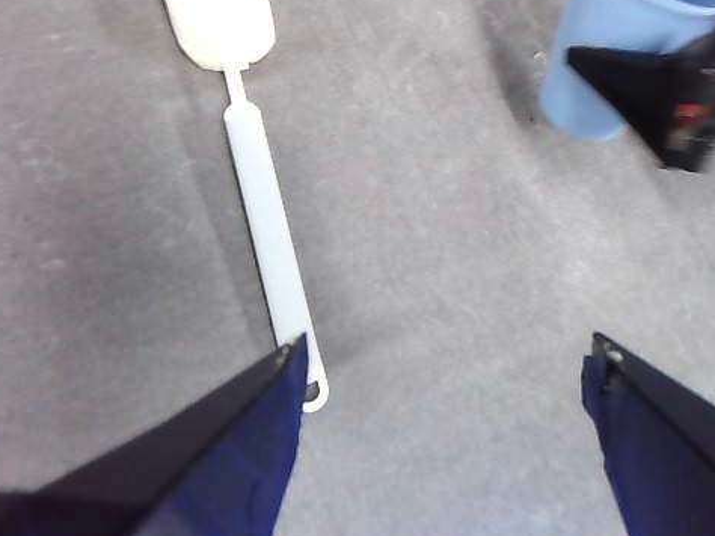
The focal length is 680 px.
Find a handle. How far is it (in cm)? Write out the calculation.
Position in the image: (291, 320)
Endpoints: (238, 102), (313, 410)
Span in the image = sqrt((313 - 238)**2 + (410 - 102)**2) = 317 px
Real span ~ 16.7 cm
Depth = focal length * real span / span in the image = 680 * 16.7 / 317 = 35.8 cm
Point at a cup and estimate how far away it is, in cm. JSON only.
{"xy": [620, 0], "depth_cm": 34.2}
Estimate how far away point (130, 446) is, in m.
0.089
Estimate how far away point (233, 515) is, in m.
0.097
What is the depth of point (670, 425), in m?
0.095
